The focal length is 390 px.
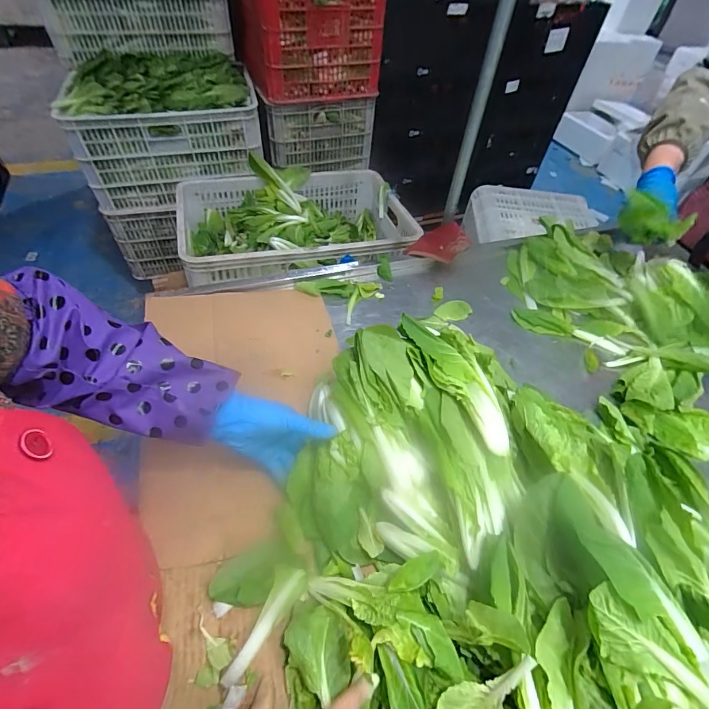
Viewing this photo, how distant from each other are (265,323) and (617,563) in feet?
1.768

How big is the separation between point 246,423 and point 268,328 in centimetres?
25.0

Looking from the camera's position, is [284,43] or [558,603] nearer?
[558,603]

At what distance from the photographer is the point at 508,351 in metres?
0.650

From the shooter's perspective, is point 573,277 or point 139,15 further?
point 139,15

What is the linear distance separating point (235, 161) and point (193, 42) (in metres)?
0.397

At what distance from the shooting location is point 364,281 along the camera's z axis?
2.428ft

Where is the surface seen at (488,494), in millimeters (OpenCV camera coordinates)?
(144, 152, 422)

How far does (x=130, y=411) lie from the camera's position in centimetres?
37.6

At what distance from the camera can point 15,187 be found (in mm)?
1854

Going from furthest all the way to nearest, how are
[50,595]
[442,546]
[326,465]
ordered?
[326,465] > [442,546] > [50,595]

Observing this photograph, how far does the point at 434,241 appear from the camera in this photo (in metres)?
0.742

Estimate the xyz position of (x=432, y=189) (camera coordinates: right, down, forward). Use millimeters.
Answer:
(363, -765, 1809)

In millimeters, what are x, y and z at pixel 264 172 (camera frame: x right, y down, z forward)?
(-249, -499, 1073)

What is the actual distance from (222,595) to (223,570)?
24mm

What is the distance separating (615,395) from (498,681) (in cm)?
44.7

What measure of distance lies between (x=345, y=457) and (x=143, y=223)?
1.310m

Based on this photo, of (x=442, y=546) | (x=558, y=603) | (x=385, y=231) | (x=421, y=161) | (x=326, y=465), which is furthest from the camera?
(x=421, y=161)

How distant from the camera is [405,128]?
5.217ft

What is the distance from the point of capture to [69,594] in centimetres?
20.8

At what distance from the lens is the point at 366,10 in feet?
3.702

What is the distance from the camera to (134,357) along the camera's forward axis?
1.220 feet

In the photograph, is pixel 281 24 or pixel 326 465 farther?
pixel 281 24
